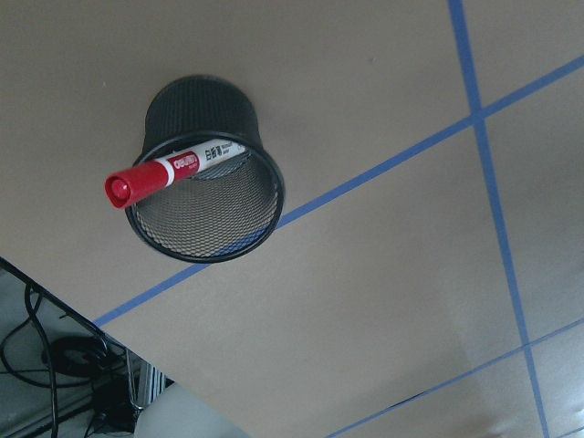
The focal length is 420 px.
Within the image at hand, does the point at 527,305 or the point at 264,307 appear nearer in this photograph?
the point at 264,307

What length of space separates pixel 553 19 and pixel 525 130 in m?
0.096

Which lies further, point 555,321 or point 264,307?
point 555,321

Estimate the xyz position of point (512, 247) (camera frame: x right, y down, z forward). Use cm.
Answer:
(25.0, 3.1, 48.0)

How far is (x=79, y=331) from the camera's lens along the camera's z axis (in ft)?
4.897

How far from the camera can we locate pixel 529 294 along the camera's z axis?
1.771 ft

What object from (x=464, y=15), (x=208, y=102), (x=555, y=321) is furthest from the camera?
(x=555, y=321)

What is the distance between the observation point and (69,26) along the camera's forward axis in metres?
0.274

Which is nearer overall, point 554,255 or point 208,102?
point 208,102

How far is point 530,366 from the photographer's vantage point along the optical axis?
25.70 inches

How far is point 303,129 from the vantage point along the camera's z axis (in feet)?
1.139

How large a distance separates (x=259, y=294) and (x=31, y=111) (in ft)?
0.868

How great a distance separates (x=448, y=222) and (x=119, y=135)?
32.2 centimetres

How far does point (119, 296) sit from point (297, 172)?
0.215 m

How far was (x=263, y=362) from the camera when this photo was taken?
1.714 feet

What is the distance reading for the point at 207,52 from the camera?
0.980 ft

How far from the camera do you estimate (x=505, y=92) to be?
36.0 cm

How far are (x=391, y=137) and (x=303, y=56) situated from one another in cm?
10.7

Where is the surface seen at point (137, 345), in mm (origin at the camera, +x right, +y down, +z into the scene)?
(-169, 136, 463)

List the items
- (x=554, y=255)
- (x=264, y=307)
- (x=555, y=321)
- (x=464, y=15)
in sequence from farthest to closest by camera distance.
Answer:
1. (x=555, y=321)
2. (x=554, y=255)
3. (x=264, y=307)
4. (x=464, y=15)

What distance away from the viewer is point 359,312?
1.639 feet

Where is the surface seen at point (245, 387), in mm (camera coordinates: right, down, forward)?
(-61, 215, 547)

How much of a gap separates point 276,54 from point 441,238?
263mm
